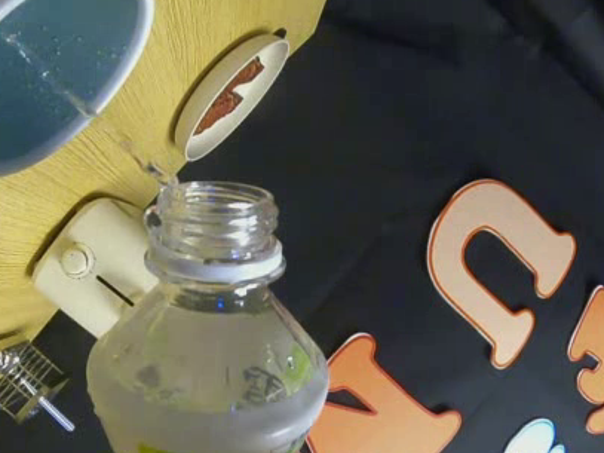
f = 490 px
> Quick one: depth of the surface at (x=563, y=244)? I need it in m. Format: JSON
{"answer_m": 0.884}
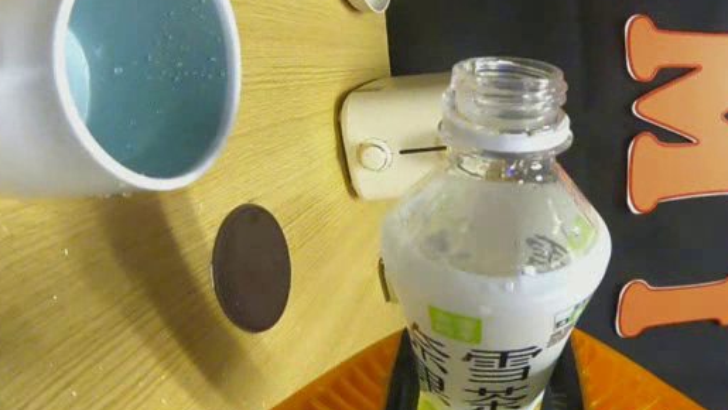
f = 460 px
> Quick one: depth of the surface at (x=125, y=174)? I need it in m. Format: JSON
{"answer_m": 0.088}
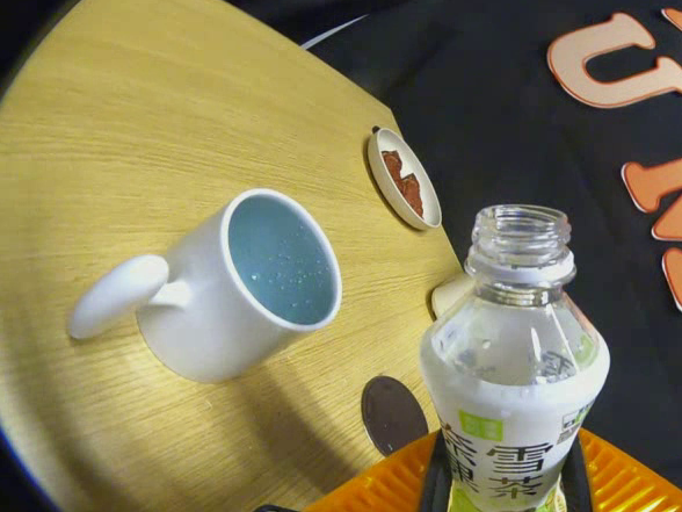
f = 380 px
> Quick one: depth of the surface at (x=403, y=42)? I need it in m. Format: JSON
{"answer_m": 0.867}
